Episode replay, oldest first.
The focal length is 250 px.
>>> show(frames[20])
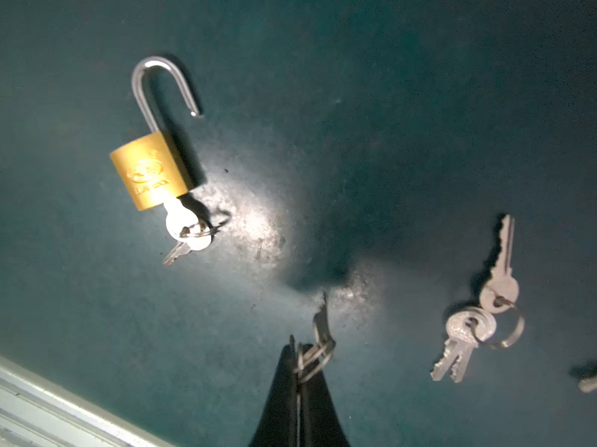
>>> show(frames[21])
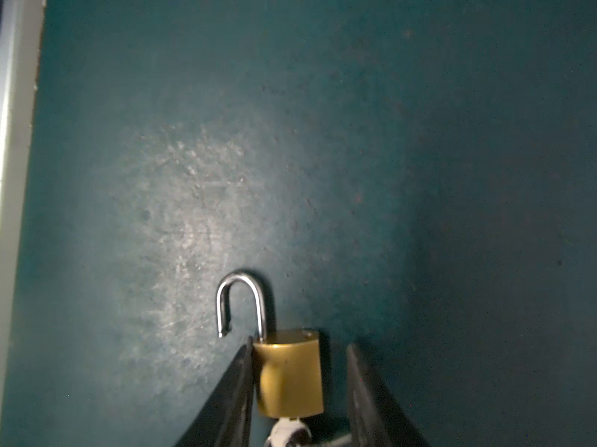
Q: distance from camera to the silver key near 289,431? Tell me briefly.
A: Looks like 92mm.
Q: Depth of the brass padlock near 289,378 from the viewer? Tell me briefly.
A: It's about 89mm away.
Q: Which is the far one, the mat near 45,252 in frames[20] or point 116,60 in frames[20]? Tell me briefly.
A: The mat near 45,252 in frames[20] is the more distant one.
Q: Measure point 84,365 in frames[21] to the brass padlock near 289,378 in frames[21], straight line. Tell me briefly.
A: Estimated: 87mm.
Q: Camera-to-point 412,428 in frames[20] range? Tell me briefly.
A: The depth is 140mm.
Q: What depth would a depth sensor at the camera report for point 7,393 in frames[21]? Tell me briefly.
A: Roughly 109mm from the viewpoint.
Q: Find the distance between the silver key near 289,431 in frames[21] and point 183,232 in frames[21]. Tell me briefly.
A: That's roughly 80mm.
